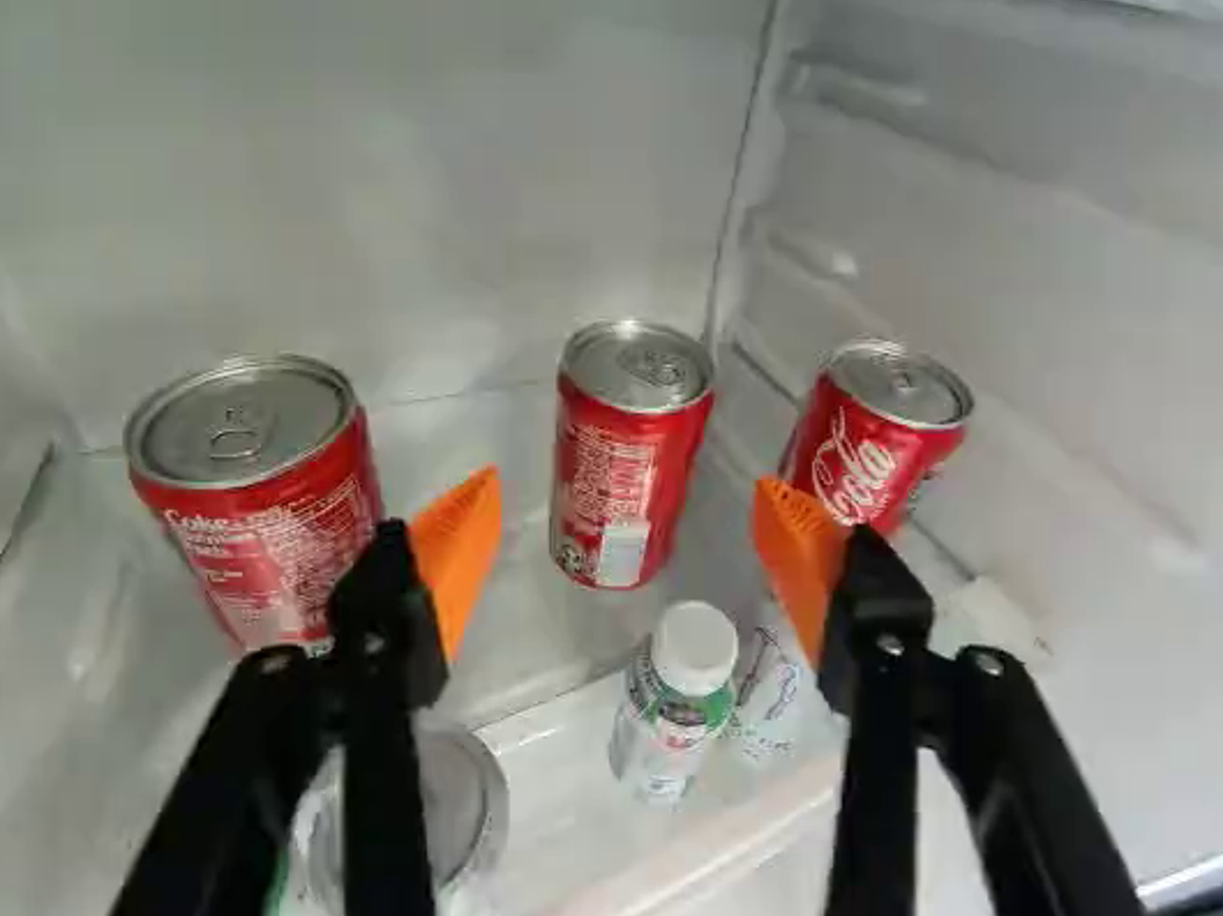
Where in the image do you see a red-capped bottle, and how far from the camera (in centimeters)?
I can't spot any red-capped bottle.
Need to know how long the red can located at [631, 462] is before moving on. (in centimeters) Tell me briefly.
Looks like 11.0 cm.
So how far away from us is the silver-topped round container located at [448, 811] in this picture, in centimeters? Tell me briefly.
About 18.2 cm.
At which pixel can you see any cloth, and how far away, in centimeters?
This photo doesn't show any cloth.
